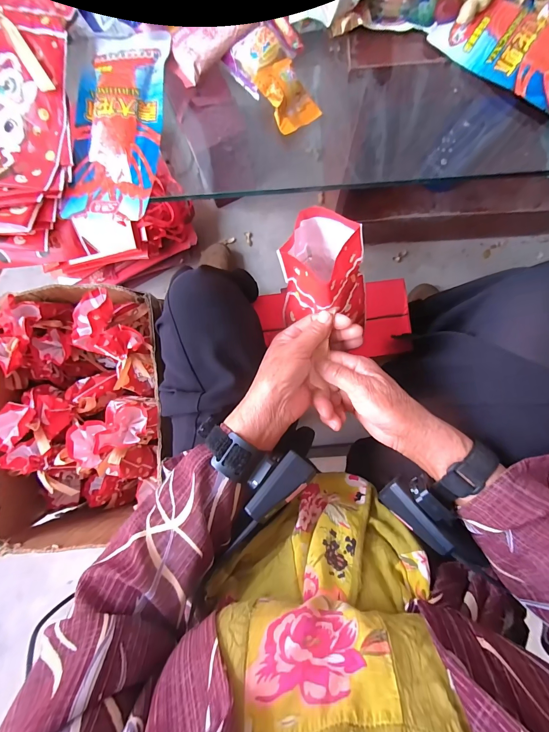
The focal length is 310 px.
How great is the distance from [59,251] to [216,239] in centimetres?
51.8

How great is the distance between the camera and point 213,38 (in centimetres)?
30.4

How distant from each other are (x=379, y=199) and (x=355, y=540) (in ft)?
2.083

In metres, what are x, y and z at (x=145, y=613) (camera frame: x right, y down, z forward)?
(-0.107, 0.206, 0.256)

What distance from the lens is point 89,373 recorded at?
0.645 metres

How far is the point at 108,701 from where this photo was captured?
7.85 inches

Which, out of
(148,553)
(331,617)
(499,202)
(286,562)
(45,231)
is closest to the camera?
(331,617)

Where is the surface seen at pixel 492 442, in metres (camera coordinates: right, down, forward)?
(0.202, 0.071, 0.285)

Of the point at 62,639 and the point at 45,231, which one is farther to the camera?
the point at 45,231

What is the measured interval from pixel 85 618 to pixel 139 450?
36.8cm

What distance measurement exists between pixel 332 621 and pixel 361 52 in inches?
20.98

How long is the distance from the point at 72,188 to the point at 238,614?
42.6 cm

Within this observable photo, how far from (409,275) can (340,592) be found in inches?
28.45

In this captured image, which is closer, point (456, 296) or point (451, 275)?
point (456, 296)

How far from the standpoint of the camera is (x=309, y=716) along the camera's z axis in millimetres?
167

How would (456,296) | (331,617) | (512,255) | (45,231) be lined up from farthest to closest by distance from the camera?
(512,255), (456,296), (45,231), (331,617)

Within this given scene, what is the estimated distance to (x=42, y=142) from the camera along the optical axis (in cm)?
32.1

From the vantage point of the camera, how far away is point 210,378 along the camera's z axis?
30.7 centimetres

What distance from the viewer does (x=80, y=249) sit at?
0.350m

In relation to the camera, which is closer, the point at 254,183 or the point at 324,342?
the point at 324,342

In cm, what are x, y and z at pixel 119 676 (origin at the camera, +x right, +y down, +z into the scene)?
(-10.4, 20.9, 20.7)

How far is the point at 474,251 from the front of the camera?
0.753 meters

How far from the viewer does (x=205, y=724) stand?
0.171m
